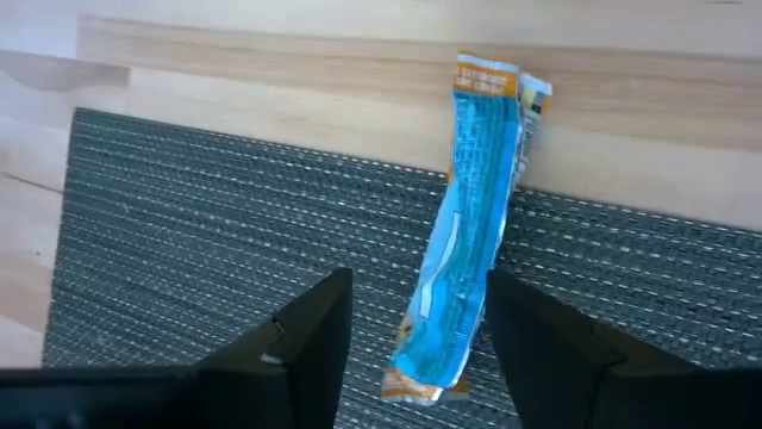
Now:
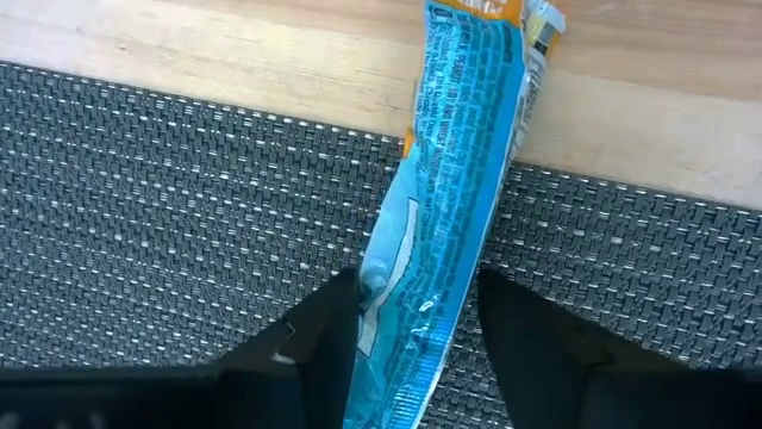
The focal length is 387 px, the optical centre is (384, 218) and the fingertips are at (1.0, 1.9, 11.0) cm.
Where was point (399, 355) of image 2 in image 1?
[449, 312]
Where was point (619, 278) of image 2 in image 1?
[628, 277]
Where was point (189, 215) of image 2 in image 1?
[316, 229]
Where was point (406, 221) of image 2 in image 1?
[451, 226]
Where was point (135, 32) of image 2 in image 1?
[287, 110]
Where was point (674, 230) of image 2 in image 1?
[669, 242]
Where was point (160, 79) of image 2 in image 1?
[301, 139]
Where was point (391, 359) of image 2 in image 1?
[443, 316]
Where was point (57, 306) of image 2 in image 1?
[223, 292]
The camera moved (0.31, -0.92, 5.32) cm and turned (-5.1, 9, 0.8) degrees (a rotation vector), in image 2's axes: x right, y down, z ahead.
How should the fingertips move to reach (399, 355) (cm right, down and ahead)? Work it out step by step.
Match in image 1: (449, 312)
Lens distortion: small
Corrected for the turn = (449, 312) rotated by (5.1, -9, -0.8) degrees = (388, 275)
Disparity in y = 275 - 355 = -80 px
Pixels from centre = 275 - 218 = 57 px
Depth = (focal length * move down - pixels from centre * move ahead) / disparity = (387 * (-0.92) - 57 * 5.32) / (-80) = (-356.04 - 303.24) / (-80) = -659.28 / (-80) = 8.2 cm
Right of the camera = (x - centre x) * depth / focal length = (399 - 384) * 8.2 / 387 = 0.3 cm
Down from the camera = (y - centre y) * depth / focal length = (355 - 218) * 8.2 / 387 = 2.9 cm
From the fingertips = (right, down, depth) - fingertips = (0.3, 2.9, 8.2) - (1.0, 1.9, 11.0) = (-0.7, 1.0, -2.8) cm
Would the fingertips close on that exact spot? maybe
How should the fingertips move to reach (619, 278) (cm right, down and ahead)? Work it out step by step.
Match in image 1: (628, 277)
Lens distortion: small
Corrected for the turn = (628, 277) rotated by (5.1, -9, -0.8) degrees = (549, 236)
Disparity in x = 549 - 619 = -70 px
Pixels from centre = 549 - 384 = 165 px
Depth = (focal length * move right - pixels from centre * move ahead) / disparity = (387 * 0.31 - 165 * 5.32) / (-70) = (119.97 - 877.8) / (-70) = -757.83 / (-70) = 10.8 cm
Right of the camera = (x - centre x) * depth / focal length = (619 - 384) * 10.8 / 387 = 6.6 cm
Down from the camera = (y - centre y) * depth / focal length = (278 - 218) * 10.8 / 387 = 1.7 cm
From the fingertips = (right, down, depth) - fingertips = (6.6, 1.7, 10.8) - (1.0, 1.9, 11.0) = (5.6, -0.2, -0.2) cm
Would the fingertips close on that exact spot? no
